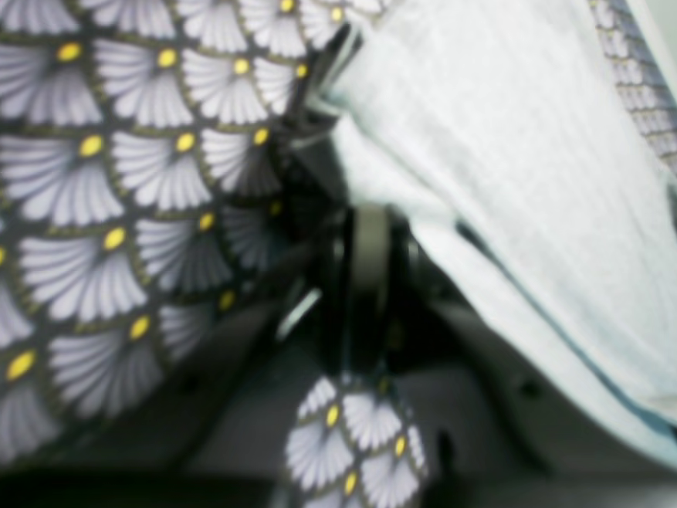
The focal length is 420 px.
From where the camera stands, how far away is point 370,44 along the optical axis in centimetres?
19.4

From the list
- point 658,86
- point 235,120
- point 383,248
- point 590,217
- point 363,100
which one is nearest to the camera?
point 383,248

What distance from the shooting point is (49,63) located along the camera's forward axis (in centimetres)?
12.5

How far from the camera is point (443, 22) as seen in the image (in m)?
0.23

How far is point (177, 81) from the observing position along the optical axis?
14.7cm

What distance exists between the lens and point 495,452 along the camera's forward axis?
60 mm

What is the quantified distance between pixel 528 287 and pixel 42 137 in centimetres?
22.1

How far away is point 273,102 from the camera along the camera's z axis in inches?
6.57

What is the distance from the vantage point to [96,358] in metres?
0.12

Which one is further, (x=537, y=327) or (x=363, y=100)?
(x=537, y=327)

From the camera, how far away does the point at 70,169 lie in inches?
4.90

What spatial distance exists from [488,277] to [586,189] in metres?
0.13

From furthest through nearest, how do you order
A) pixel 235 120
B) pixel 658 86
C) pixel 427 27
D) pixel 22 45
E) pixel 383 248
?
1. pixel 658 86
2. pixel 427 27
3. pixel 235 120
4. pixel 22 45
5. pixel 383 248

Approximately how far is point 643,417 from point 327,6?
0.32 meters

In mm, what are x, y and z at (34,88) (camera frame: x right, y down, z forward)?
(-86, -47, 122)

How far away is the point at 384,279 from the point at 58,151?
101 millimetres

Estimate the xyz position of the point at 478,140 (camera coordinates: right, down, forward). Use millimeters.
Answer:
(75, -61, 223)

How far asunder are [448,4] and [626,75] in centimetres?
27.7

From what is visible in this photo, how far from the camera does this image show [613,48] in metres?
0.39

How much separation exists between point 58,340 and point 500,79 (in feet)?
0.82

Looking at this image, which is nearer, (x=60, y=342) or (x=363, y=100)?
(x=60, y=342)

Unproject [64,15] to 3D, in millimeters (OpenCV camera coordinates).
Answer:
(-83, -72, 129)

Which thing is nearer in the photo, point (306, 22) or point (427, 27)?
point (306, 22)
